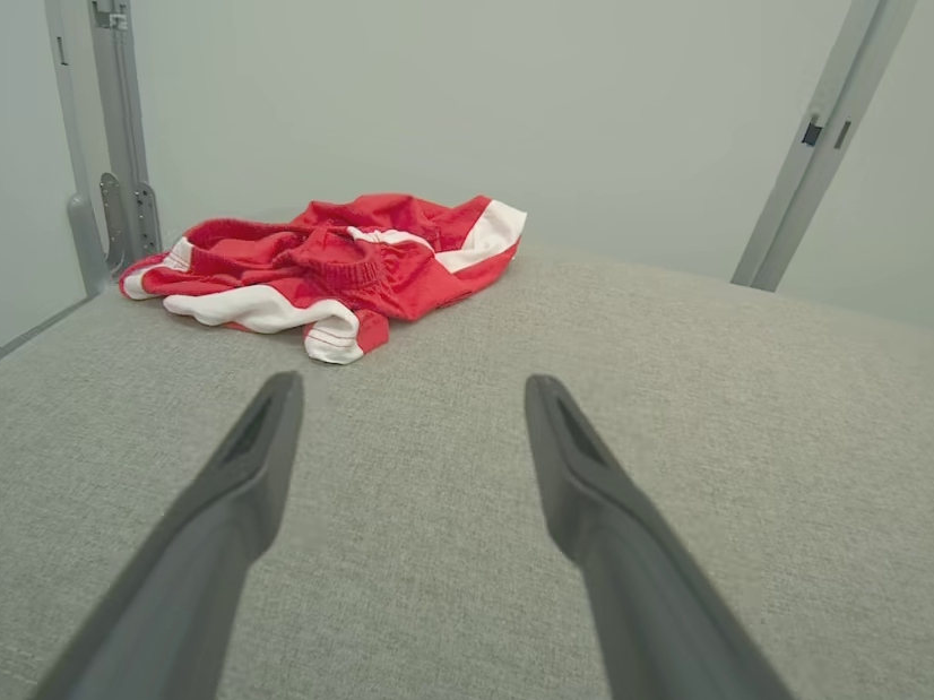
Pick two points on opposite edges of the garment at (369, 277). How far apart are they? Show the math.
True span ≈ 25.7 cm
Endpoints: (163, 303), (509, 260)
Apparent span = √((509 - 163)² + (303 - 260)²) = 349 px
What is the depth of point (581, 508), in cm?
8.0
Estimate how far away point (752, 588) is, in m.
0.229
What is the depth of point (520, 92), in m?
0.751
